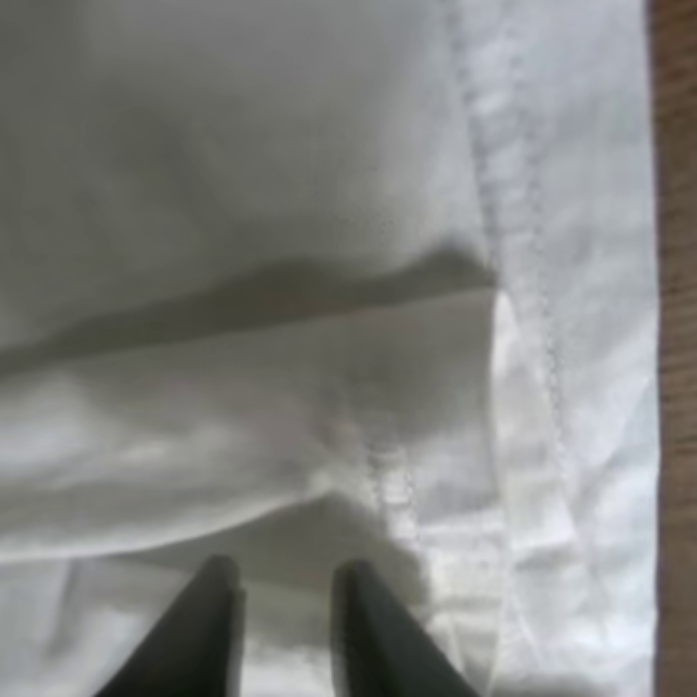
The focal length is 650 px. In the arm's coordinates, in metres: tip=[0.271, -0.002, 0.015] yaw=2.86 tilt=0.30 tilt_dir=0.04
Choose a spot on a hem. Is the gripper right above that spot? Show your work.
Hem: at (392, 454)
Going straight down, the gripper lands at: (327, 474)
Error right in the image ≈ 0.011 m
Error up in the image ≈ 0.007 m
Image right, in the arm's axes = (cos(yaw), sin(yaw)) = (cos(2.86), sin(2.86)) = (-0.961, 0.278)
Image up, in the arm's axes = (-sin(yaw), cos(yaw)) = (-0.278, -0.961)
Move = error right × image right + error up × image up = 0.011 × (-0.961, 0.278) + 0.007 × (-0.278, -0.961) = (-0.013, -0.004) m
Goal = tip + move = (0.271, -0.002) + (-0.013, -0.004) = (0.258, -0.006) m
Length of the move = √((-0.013)² + (-0.004)²) = 0.014 m
Lined up (within 0.02 m)? 0.014 < 0.02, so yes
